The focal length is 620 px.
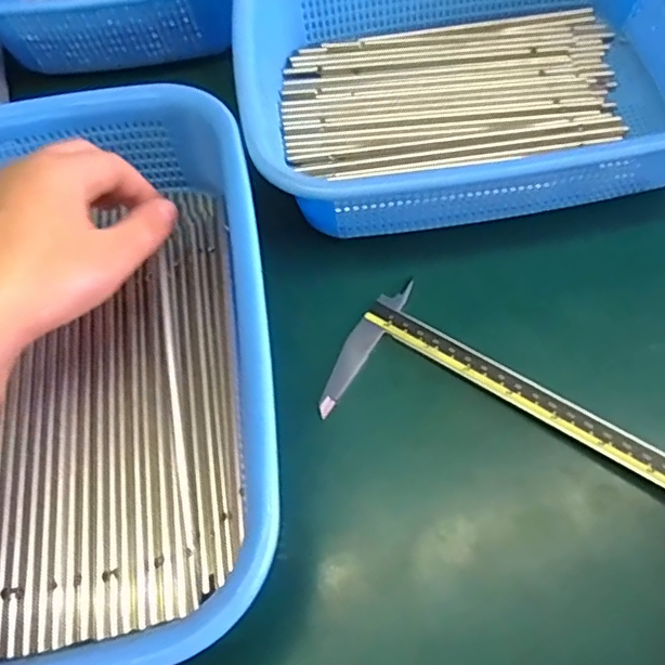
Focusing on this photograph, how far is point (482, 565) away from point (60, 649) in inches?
7.45

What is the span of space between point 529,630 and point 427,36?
382 mm

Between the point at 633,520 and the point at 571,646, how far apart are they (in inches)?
2.53

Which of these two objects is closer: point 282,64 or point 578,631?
point 578,631

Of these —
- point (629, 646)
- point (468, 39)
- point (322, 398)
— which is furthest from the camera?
point (468, 39)

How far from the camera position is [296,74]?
1.399ft

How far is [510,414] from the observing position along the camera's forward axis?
1.049 ft

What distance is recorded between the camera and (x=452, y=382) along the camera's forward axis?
1.085 feet

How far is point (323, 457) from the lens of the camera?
324mm

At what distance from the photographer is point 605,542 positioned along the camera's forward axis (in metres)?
0.292

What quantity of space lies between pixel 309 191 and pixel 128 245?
93mm

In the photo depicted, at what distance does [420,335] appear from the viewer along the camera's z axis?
0.345m

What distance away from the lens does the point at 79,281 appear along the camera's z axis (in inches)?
10.60

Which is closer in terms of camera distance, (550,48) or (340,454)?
(340,454)

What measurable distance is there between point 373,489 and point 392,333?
0.280 ft

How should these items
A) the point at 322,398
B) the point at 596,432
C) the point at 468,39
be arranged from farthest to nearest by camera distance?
1. the point at 468,39
2. the point at 322,398
3. the point at 596,432

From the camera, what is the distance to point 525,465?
1.020ft

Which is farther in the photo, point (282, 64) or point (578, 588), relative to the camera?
point (282, 64)

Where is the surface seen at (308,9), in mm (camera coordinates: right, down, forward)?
(-16, -221, 419)

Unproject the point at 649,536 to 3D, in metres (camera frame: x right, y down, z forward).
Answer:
(0.150, 0.097, 0.287)

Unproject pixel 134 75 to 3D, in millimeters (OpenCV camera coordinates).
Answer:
(-147, -193, 471)

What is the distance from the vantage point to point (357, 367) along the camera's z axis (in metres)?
0.343
